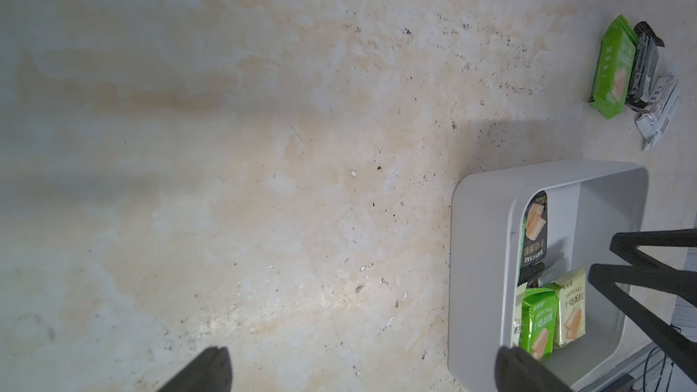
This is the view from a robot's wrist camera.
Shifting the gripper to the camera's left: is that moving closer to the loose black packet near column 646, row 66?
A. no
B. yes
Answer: A
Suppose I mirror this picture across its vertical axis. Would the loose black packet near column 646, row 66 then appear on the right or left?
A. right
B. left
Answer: B
